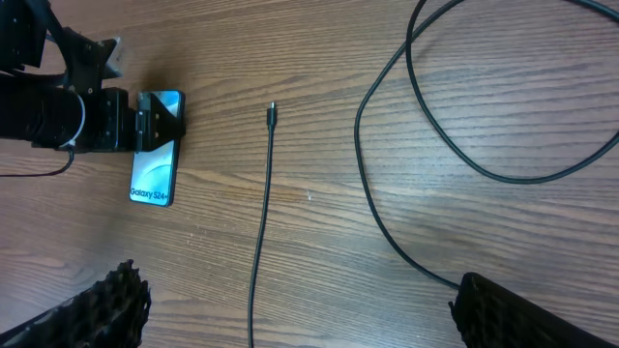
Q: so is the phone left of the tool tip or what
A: Yes.
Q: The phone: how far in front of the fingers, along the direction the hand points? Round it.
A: 32 centimetres.
